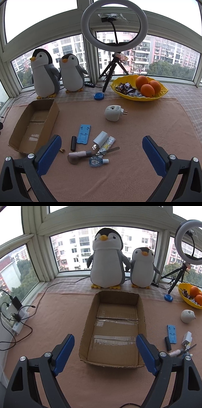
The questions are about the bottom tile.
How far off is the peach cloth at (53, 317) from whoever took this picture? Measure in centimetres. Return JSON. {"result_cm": 37.2}
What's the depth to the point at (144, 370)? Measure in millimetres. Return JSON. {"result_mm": 213}
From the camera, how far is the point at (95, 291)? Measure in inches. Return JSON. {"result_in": 18.6}
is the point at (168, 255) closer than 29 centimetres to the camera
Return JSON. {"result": false}
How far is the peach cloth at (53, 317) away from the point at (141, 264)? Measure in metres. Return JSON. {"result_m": 0.462}
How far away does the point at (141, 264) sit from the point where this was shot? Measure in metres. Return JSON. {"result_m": 0.384}
